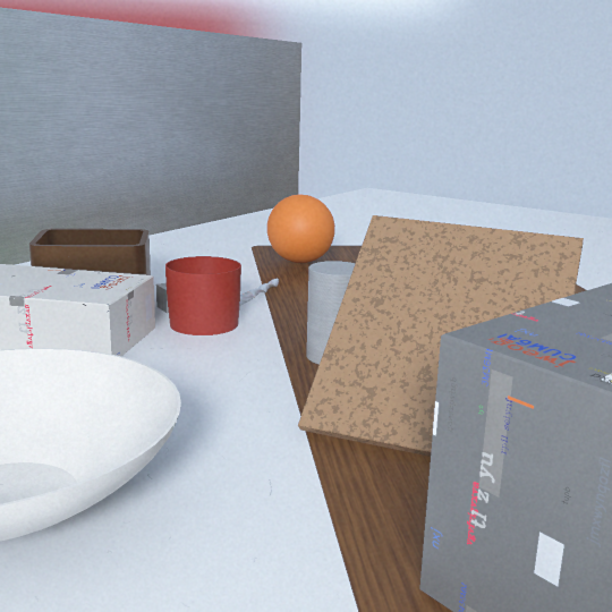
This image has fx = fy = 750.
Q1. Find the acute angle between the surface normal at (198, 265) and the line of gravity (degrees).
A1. 89

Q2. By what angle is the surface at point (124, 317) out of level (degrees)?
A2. 90

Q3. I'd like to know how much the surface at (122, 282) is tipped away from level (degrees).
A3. 0

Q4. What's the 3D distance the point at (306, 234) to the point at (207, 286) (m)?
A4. 0.203

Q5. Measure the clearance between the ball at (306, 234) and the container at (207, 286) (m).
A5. 0.150

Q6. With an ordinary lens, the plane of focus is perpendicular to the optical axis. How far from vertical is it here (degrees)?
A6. 17

